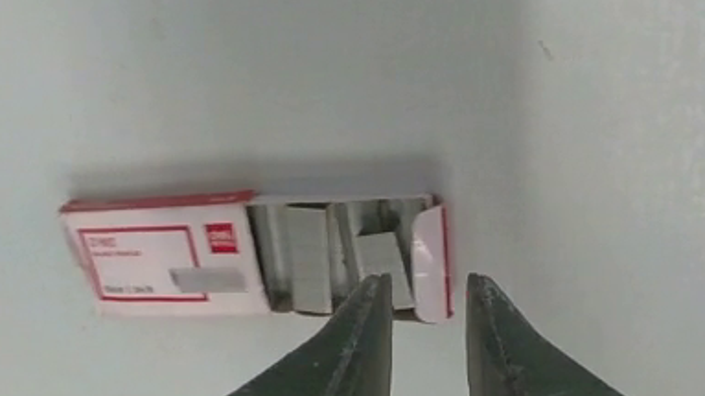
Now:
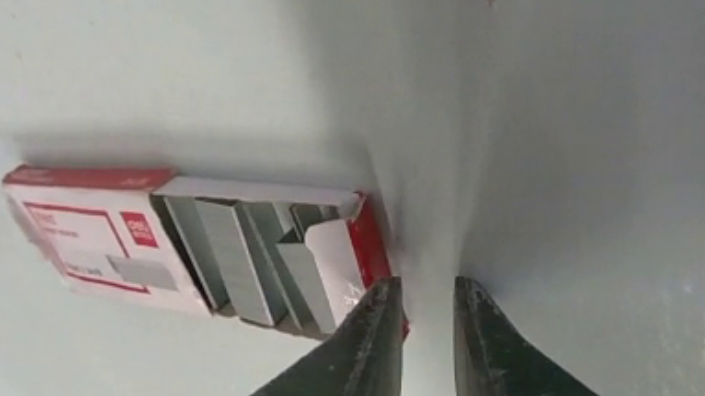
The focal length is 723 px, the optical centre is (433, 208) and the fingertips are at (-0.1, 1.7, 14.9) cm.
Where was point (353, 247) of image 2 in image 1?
[442, 231]
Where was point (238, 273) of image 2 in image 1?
[310, 269]
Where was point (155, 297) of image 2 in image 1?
[213, 304]
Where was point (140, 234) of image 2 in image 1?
[221, 243]
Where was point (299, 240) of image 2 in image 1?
[391, 228]
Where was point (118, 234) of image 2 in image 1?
[194, 246]
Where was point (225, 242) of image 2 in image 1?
[305, 241]
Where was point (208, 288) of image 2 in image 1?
[271, 288]
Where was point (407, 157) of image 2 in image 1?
[491, 161]
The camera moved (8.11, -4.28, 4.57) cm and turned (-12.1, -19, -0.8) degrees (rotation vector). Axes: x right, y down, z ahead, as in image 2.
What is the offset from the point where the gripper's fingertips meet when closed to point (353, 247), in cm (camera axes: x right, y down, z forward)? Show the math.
Same point in image 1: (442, 231)
Lens distortion: small
Without the rotation = (442, 231) rotated by (12.1, 19, 0.8) degrees = (696, 74)
Parallax in x = 696 - 353 = 343 px
Pixels from centre = 696 - 433 = 263 px
Depth = (focal length * move right - pixels from centre * move ahead) / parallax = (723 * 8.11 - 263 * 4.57) / 343 = (5863.53 - 1201.91) / 343 = 4661.62 / 343 = 13.6 cm
Right of the camera = (x - centre x) * depth / focal length = (353 - 433) * 13.6 / 723 = -1.5 cm
Down from the camera = (y - centre y) * depth / focal length = (247 - 208) * 13.6 / 723 = 0.7 cm
Offset = (right, down, depth) - fingertips = (-1.5, 0.7, 13.6) - (-0.1, 1.7, 14.9) = (-1.4, -1.0, -1.3) cm
Between the fingers? maybe
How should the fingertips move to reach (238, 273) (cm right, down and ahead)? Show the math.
Same point in image 1: (310, 269)
Lens distortion: small
Without the rotation = (310, 269) rotated by (12.1, 19, 0.8) degrees = (553, 114)
Parallax in x = 553 - 238 = 315 px
Pixels from centre = 553 - 433 = 120 px
Depth = (focal length * move right - pixels from centre * move ahead) / parallax = (723 * 8.11 - 120 * 4.57) / 315 = (5863.53 - 548.4) / 315 = 5315.13 / 315 = 16.9 cm
Right of the camera = (x - centre x) * depth / focal length = (238 - 433) * 16.9 / 723 = -4.6 cm
Down from the camera = (y - centre y) * depth / focal length = (273 - 208) * 16.9 / 723 = 1.5 cm
Offset = (right, down, depth) - fingertips = (-4.6, 1.5, 16.9) - (-0.1, 1.7, 14.9) = (-4.5, -0.2, 2.0) cm
Between the fingers? maybe
